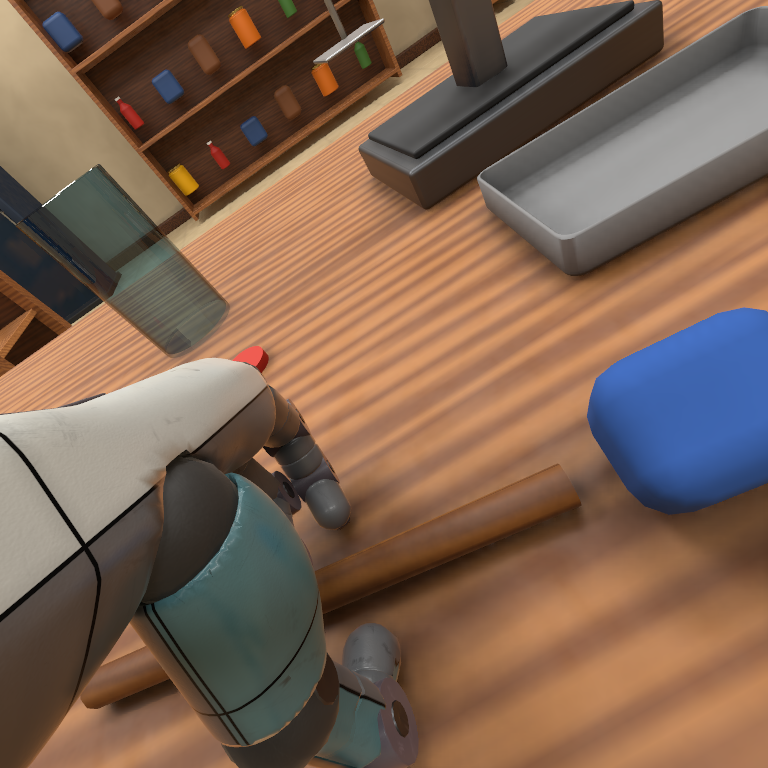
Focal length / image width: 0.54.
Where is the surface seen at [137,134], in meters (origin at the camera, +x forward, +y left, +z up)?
(4.214, 2.420, 2.449)

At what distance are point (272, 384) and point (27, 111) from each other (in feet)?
18.797

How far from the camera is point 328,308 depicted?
37.6 centimetres

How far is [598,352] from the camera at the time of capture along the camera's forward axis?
0.215 metres

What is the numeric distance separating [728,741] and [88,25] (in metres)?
5.472

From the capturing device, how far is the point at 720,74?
0.317 meters

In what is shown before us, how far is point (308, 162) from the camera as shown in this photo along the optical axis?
2.459 feet

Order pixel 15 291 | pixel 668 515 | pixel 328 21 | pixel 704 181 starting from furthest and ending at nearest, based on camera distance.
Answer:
pixel 328 21 → pixel 15 291 → pixel 704 181 → pixel 668 515

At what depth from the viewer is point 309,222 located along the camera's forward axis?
545 millimetres

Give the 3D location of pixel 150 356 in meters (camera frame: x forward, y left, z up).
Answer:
(0.505, 0.275, 0.032)

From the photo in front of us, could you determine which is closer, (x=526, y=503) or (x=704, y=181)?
(x=526, y=503)

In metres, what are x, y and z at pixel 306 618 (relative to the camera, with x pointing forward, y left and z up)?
(0.100, 0.018, -0.055)

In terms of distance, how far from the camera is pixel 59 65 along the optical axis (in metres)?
4.047

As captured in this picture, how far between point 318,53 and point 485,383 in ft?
17.350

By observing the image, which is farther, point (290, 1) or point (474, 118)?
point (290, 1)

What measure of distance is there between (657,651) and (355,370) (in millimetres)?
217

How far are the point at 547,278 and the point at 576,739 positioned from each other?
8.89 inches

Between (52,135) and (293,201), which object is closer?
(293,201)

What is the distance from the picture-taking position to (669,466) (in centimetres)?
12.0

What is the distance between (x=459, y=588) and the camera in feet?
0.570

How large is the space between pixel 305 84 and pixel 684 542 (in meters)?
5.365

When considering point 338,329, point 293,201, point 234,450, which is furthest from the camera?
point 293,201

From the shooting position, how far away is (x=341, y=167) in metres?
0.635
